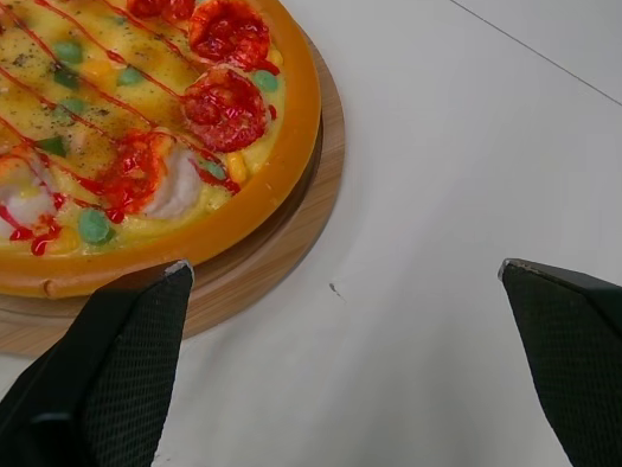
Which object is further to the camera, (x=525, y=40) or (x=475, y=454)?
(x=525, y=40)

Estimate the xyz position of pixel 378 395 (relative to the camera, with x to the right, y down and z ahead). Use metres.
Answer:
(0.024, 0.058, 0.164)

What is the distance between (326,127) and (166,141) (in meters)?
0.079

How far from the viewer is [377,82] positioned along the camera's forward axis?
0.225 metres

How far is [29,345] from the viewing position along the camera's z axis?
14.3 centimetres

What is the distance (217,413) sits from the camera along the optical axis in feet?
0.500

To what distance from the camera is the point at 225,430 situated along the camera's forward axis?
5.94 inches

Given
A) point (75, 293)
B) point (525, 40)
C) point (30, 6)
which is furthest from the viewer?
point (525, 40)

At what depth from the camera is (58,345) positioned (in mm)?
64

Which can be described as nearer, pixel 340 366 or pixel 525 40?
pixel 340 366

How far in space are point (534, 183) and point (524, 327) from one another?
146 mm

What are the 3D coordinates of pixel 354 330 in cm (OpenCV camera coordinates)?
(1.6, 3.6, 17.3)

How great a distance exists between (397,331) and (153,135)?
111mm

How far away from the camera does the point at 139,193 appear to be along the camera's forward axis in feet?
0.472

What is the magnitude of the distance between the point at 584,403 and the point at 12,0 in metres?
0.219

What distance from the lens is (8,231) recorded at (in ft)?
0.447

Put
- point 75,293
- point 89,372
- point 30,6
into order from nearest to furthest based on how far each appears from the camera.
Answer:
point 89,372
point 75,293
point 30,6

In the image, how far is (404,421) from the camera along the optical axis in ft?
0.532

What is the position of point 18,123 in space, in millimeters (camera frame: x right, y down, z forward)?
(-98, -37, 152)

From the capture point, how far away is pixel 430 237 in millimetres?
195

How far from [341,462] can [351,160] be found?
11.9cm

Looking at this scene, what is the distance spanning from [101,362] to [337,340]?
11.7 centimetres
